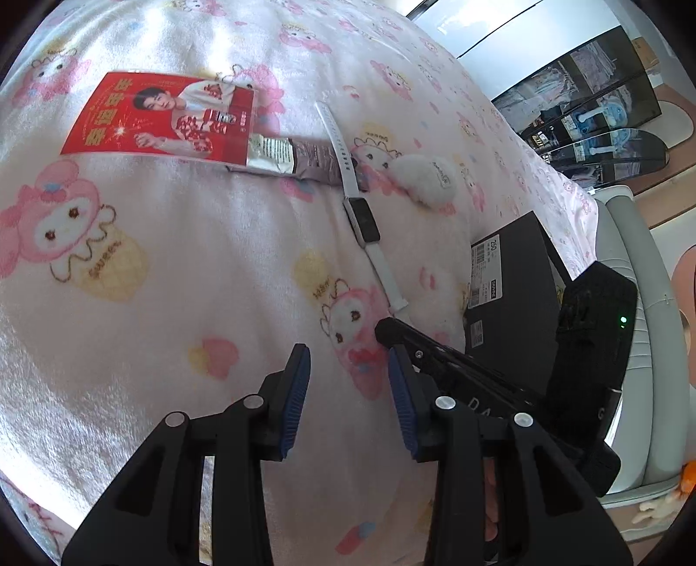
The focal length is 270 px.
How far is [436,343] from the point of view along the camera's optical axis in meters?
0.15

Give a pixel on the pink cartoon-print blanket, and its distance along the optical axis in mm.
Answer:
(174, 304), 107 mm

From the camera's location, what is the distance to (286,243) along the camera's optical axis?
167mm

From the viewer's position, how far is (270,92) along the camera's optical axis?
191mm

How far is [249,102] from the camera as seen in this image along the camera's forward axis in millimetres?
167

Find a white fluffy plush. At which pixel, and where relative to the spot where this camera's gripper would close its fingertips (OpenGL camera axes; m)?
(422, 178), offset (0.077, 0.141, -0.117)

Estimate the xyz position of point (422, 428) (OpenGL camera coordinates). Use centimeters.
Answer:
(2.3, -4.3, -6.9)

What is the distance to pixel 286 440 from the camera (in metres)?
0.07

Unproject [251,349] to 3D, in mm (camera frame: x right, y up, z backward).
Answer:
(-47, -32, -124)

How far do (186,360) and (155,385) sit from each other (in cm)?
2.0

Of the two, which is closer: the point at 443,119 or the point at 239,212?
the point at 239,212

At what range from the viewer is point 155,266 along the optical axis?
0.11m

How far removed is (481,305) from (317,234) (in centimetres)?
20.0

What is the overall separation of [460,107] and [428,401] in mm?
661

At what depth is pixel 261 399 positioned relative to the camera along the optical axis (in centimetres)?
7.6

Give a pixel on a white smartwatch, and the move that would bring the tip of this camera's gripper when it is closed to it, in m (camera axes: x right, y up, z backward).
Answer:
(361, 217), offset (0.013, 0.089, -0.083)

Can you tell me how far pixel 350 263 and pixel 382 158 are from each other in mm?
132

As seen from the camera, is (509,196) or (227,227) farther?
(509,196)

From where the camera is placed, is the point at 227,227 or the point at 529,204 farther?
the point at 529,204

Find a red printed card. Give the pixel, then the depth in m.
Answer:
(161, 117), 0.121 m

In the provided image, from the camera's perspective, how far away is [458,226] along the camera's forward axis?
302mm
